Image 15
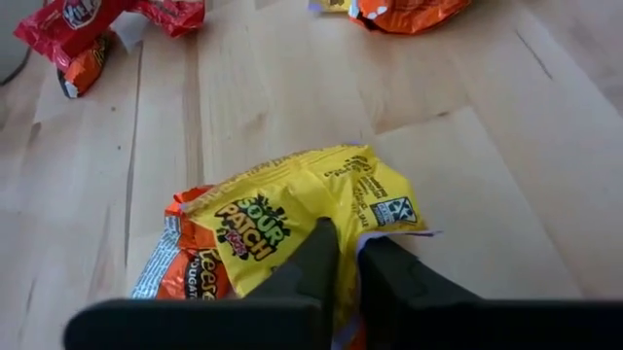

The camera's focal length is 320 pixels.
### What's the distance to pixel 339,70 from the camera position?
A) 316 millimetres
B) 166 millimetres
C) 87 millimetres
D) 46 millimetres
B) 166 millimetres

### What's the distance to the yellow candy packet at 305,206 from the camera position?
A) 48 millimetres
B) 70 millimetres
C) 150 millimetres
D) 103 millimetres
D) 103 millimetres

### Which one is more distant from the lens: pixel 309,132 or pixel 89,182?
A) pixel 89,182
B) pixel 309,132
A) pixel 89,182

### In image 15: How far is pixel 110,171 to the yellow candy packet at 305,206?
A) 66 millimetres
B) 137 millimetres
B) 137 millimetres

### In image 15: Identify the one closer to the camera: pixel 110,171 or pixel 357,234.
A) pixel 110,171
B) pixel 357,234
B) pixel 357,234

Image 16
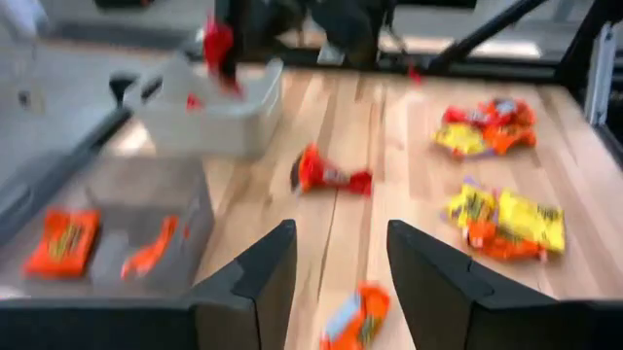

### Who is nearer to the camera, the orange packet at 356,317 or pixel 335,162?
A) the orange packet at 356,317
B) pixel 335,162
A) the orange packet at 356,317

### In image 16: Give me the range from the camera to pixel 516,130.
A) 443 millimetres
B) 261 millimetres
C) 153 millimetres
A) 443 millimetres

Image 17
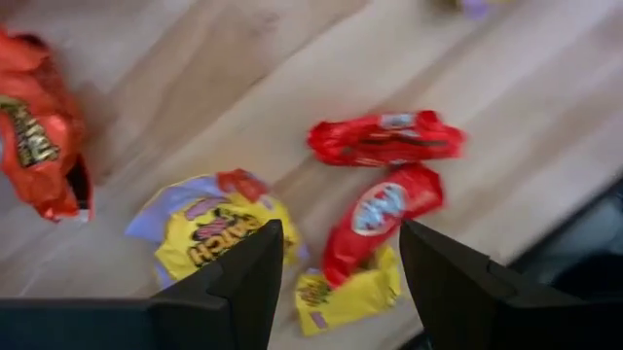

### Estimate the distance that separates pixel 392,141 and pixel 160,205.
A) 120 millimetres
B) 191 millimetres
A) 120 millimetres

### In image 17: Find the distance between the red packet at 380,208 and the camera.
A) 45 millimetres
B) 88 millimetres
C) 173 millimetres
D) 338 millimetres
C) 173 millimetres

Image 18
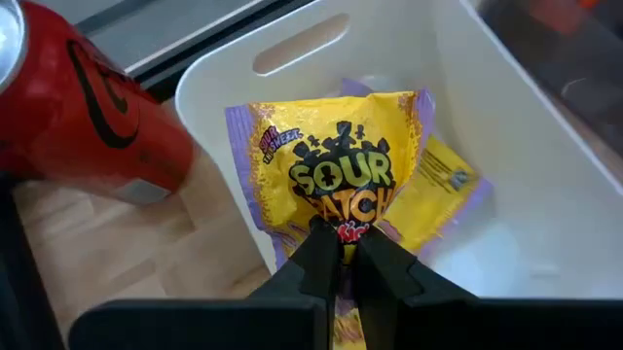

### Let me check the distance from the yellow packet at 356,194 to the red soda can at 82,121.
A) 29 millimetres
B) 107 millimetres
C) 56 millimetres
B) 107 millimetres

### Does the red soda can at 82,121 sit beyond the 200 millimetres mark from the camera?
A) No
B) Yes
A) No

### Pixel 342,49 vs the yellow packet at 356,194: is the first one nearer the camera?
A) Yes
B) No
B) No

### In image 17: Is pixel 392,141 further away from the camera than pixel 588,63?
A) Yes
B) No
B) No

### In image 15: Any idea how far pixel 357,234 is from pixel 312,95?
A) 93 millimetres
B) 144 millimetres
A) 93 millimetres

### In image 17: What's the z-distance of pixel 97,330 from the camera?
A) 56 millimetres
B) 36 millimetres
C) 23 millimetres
B) 36 millimetres

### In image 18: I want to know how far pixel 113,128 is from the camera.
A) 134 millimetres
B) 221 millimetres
A) 134 millimetres

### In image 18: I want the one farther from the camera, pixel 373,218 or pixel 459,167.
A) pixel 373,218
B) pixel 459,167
B) pixel 459,167

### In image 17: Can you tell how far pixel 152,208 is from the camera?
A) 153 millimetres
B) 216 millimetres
A) 153 millimetres

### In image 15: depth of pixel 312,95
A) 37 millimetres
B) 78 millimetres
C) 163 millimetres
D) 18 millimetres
C) 163 millimetres

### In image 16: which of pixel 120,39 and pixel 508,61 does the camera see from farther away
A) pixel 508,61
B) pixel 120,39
B) pixel 120,39

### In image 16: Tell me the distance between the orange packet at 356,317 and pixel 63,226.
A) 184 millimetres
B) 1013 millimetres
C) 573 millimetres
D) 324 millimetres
D) 324 millimetres

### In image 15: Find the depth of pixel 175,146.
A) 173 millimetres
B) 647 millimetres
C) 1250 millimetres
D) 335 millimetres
A) 173 millimetres

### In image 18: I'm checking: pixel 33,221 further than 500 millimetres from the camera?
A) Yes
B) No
B) No

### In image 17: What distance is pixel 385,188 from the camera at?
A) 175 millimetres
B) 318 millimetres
A) 175 millimetres

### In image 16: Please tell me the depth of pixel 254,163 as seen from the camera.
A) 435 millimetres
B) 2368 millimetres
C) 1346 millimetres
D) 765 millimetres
A) 435 millimetres

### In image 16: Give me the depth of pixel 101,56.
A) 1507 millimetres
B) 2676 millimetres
B) 2676 millimetres

